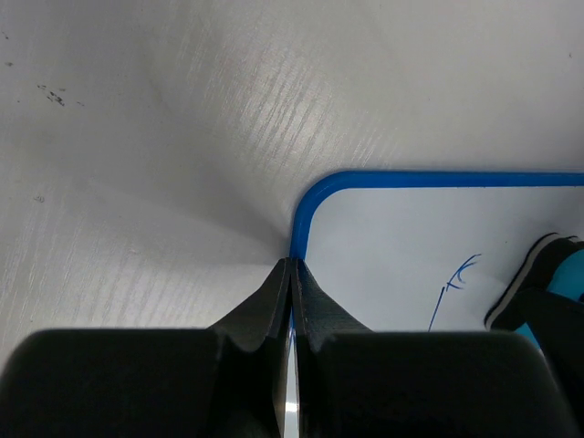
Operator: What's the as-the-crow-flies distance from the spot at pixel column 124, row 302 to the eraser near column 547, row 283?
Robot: 20.8 centimeters.
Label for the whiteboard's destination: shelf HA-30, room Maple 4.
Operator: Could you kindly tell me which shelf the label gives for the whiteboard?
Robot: The label gives shelf HA-30.
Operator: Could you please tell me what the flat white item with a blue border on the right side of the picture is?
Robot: It is a whiteboard.
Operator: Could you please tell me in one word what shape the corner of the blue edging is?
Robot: Rounded
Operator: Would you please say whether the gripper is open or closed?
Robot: Closed, fingertips together
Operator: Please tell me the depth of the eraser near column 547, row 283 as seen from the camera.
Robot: 18.9 centimeters.
